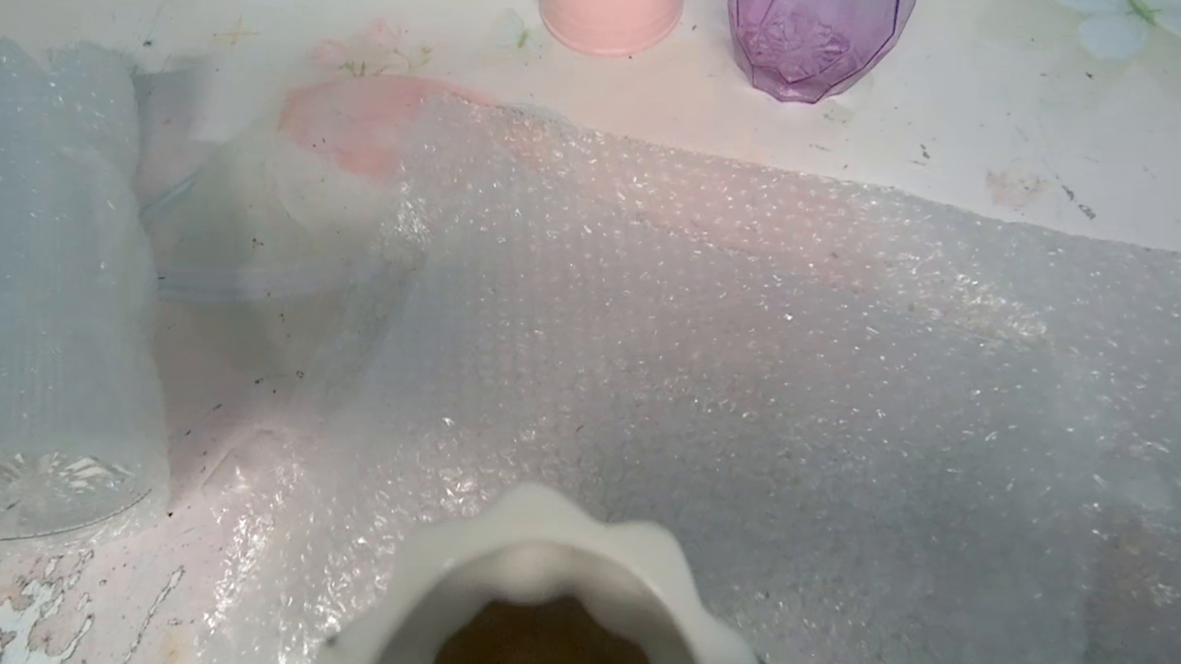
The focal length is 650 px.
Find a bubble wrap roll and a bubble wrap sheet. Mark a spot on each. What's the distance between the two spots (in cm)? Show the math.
Bubble wrap roll: pixel (24, 435), depth ≈ 24.0 cm
Bubble wrap sheet: pixel (902, 398), depth ≈ 30.4 cm
Difference in the image plane ≈ 36.0 cm
Depth difference = 30.4 − 24.0 = 6.4 cm
Straight-line distance = √(difference in the image plane² + depth difference²) = √(36.0² + 6.4²) = 36.6 cm
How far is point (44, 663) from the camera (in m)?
0.284
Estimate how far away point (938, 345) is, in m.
0.314
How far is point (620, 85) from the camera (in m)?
0.402
